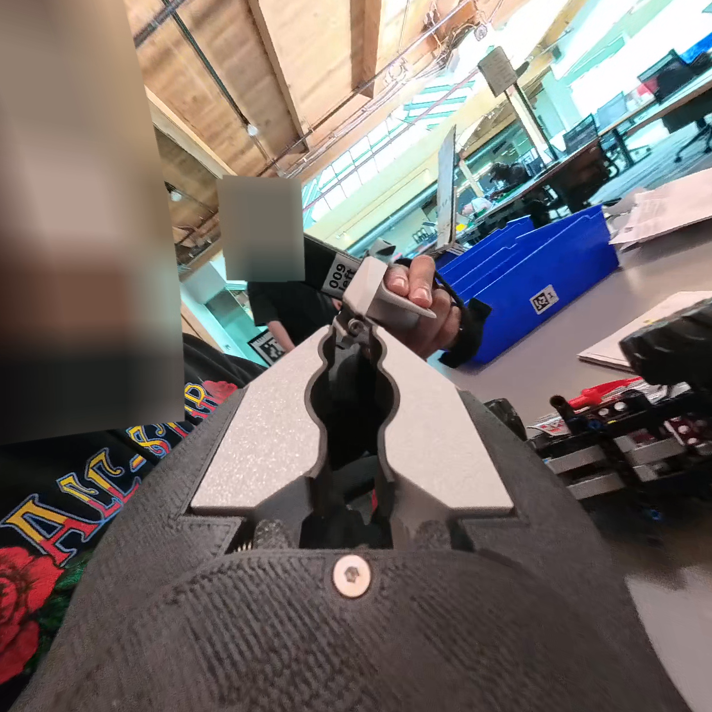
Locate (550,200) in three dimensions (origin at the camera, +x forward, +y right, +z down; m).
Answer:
(3.814, 2.336, -1.873)

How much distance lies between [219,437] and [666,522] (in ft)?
0.812

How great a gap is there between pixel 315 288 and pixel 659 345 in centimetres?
24.3

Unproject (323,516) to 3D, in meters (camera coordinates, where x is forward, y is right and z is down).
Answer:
(0.306, -0.032, 0.156)

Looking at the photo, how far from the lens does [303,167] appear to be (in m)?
4.951

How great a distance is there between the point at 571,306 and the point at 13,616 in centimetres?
62.9

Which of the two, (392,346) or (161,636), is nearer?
(161,636)

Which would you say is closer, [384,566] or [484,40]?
[384,566]

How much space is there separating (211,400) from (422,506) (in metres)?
0.296

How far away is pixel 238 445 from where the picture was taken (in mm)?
76

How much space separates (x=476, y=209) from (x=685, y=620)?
4.939 metres

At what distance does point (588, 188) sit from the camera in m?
3.161

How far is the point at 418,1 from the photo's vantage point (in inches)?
159.36

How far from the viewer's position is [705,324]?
0.128 m

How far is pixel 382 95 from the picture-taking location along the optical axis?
4782 mm

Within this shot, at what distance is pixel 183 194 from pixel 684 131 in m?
6.717

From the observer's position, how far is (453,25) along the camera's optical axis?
4419mm

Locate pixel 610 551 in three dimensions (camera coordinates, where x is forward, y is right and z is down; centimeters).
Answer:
(18.7, 15.0, 11.5)

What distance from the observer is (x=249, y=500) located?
6.4 centimetres

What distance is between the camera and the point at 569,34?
4975 mm

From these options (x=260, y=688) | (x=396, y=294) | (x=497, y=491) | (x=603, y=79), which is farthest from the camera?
(x=603, y=79)

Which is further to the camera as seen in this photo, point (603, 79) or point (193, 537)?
point (603, 79)

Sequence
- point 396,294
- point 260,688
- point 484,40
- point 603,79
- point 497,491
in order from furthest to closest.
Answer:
1. point 603,79
2. point 484,40
3. point 396,294
4. point 497,491
5. point 260,688
